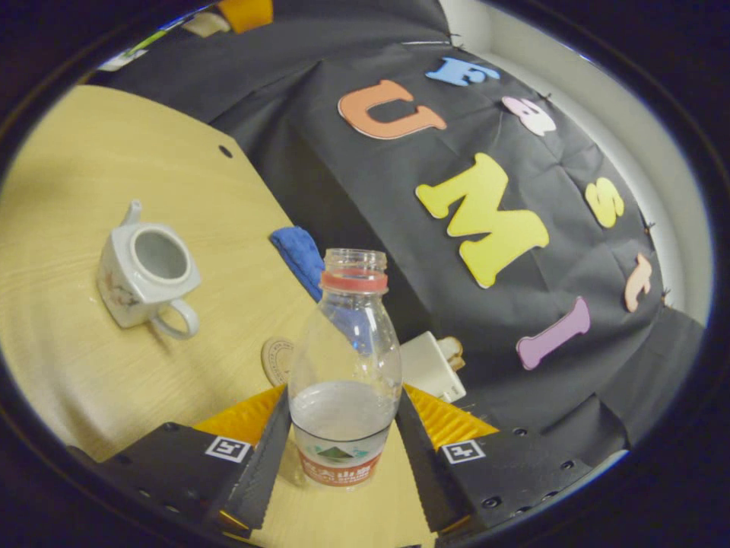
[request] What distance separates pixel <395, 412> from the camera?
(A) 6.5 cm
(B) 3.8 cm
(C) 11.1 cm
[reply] C
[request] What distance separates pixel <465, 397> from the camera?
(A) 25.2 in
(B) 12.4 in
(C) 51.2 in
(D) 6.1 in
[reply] A
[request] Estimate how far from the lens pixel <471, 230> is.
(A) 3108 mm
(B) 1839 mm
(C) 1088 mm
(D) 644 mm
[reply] D
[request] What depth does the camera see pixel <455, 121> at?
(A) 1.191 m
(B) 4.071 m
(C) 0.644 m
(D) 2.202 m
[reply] C
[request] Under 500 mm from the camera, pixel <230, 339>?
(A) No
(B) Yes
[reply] B
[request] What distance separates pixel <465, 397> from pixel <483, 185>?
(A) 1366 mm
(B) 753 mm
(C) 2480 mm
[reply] B
